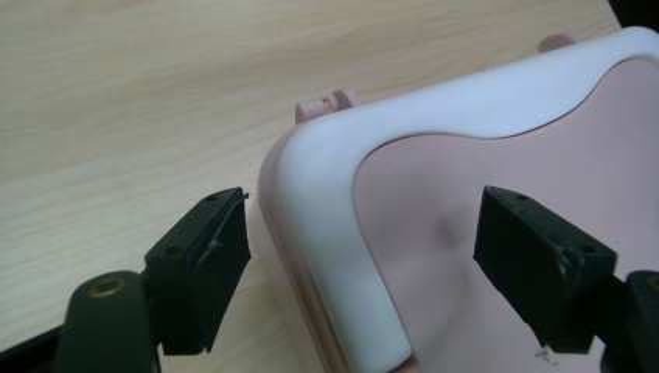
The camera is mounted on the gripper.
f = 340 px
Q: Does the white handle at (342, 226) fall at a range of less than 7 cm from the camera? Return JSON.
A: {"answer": false}
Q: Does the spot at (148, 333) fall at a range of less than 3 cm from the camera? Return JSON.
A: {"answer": false}
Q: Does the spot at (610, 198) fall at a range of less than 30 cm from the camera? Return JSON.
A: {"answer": true}
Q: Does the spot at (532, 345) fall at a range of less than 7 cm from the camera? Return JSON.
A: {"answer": false}
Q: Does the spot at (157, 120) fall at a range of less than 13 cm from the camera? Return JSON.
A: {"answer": false}
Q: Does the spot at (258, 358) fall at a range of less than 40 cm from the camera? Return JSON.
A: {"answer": true}
